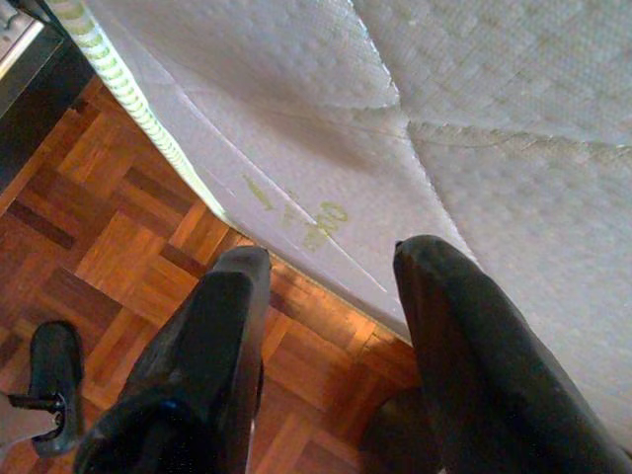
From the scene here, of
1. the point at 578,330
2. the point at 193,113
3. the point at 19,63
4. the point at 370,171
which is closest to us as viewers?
the point at 370,171

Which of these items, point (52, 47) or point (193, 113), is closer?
point (193, 113)

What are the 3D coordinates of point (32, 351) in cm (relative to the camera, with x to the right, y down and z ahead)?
(-46.1, 19.1, 64.2)

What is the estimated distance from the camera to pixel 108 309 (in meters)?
0.666

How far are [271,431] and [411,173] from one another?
2.123 feet

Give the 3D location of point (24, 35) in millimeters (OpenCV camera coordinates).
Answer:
(-446, -303, 606)

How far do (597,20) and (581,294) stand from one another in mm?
106

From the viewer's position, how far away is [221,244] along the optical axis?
2.261ft

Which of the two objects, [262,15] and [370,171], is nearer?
[262,15]

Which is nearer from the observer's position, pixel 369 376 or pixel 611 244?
pixel 611 244

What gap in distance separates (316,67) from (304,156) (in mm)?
63

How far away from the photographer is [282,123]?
15.1 centimetres

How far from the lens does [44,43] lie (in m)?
0.609

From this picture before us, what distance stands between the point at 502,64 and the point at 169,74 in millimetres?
165

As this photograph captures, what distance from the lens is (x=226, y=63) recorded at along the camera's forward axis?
0.134m

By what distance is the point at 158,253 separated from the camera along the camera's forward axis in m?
0.682

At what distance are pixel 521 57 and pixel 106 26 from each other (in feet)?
0.580

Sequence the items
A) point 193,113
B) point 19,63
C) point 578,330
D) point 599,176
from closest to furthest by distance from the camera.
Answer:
point 599,176 < point 578,330 < point 193,113 < point 19,63

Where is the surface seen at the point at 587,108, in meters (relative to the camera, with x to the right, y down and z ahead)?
(0.052, -0.024, 0.076)

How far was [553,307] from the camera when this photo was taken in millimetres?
160

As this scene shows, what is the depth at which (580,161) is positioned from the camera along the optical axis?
0.285 feet

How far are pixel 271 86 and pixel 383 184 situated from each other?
0.171 feet

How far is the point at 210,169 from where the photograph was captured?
0.335 meters
